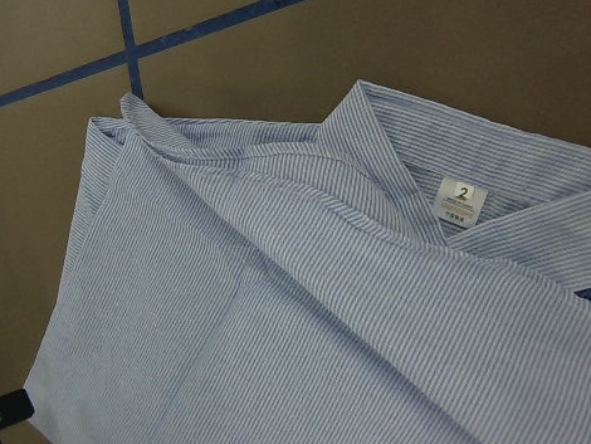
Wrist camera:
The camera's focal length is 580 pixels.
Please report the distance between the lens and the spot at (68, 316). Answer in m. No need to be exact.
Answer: Approximately 0.45 m
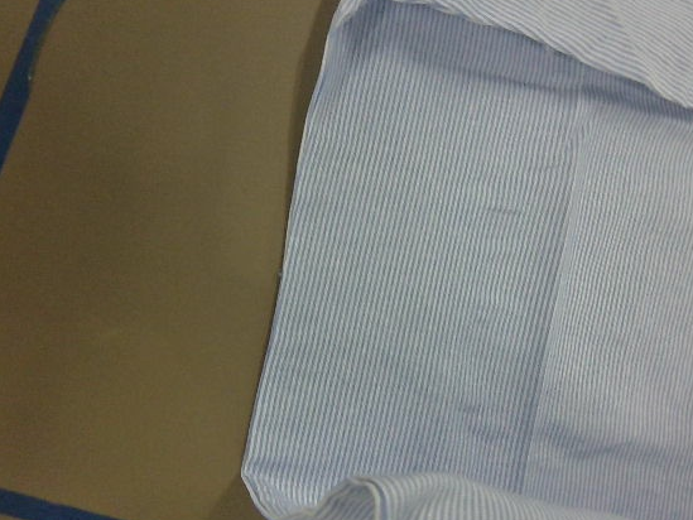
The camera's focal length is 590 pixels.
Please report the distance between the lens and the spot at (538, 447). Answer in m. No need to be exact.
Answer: Approximately 0.27 m
